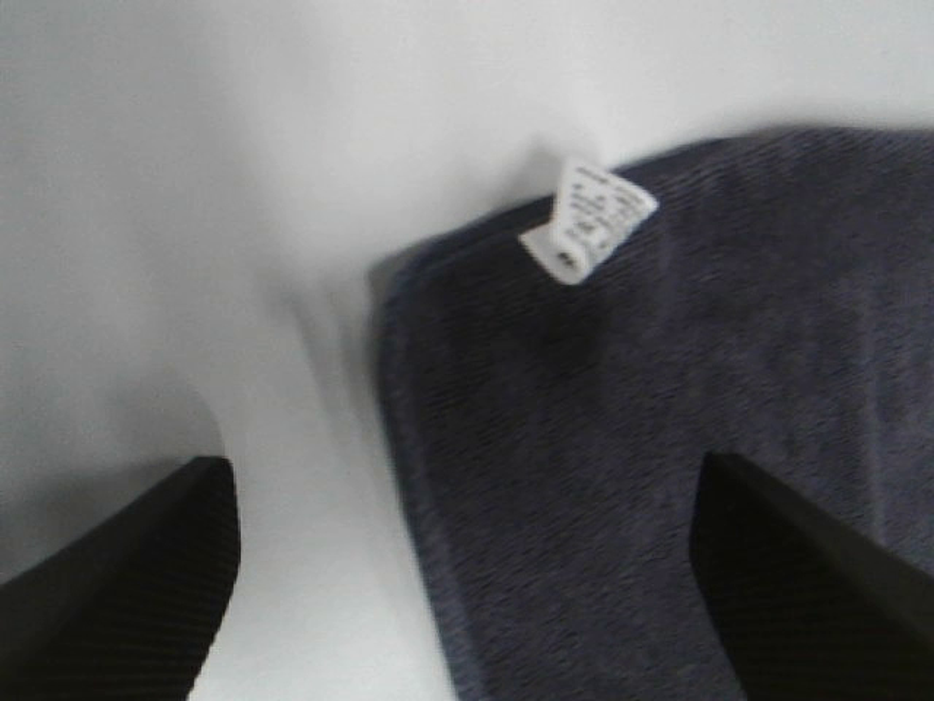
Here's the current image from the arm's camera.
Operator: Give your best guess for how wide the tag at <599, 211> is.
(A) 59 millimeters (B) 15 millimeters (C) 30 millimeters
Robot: B
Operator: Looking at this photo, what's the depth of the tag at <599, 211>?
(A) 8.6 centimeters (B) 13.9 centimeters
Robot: B
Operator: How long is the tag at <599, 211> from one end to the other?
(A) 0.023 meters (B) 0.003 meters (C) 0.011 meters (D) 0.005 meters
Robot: A
